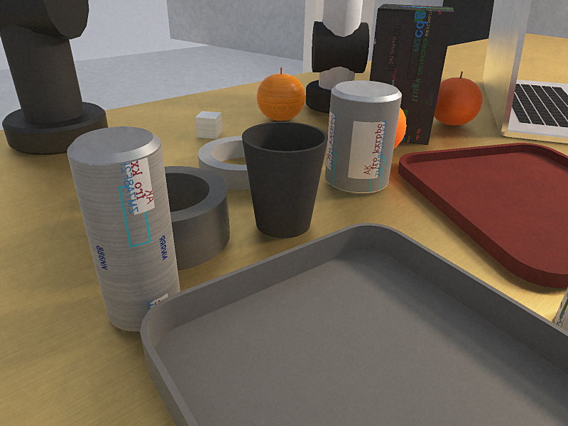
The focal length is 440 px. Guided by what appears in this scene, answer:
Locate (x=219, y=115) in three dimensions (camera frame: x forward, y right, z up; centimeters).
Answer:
(63.4, -9.3, 14.0)

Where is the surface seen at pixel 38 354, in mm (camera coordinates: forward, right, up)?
(291, -162, -93)

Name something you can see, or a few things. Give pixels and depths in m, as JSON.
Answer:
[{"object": "laptop", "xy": [531, 99], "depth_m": 0.798}, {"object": "box", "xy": [412, 60], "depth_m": 0.580}, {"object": "tray", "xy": [503, 202], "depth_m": 0.477}, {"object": "can", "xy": [126, 219], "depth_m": 0.260}]

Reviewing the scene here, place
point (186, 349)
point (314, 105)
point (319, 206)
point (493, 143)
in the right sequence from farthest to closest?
point (314, 105) > point (493, 143) > point (319, 206) > point (186, 349)

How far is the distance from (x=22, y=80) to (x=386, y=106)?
44.6 centimetres

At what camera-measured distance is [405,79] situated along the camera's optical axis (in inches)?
23.37

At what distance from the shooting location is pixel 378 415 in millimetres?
253

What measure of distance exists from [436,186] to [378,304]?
227mm

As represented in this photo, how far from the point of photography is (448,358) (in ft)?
0.95

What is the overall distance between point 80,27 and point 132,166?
41.5cm

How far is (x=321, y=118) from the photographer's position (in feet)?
2.36

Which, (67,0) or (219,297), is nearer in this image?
(219,297)

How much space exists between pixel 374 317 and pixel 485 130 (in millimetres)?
483

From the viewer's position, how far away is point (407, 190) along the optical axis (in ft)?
1.66

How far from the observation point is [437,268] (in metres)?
0.35

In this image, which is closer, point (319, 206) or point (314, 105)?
point (319, 206)

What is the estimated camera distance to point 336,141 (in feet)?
1.55

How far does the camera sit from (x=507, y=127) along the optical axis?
0.65 metres
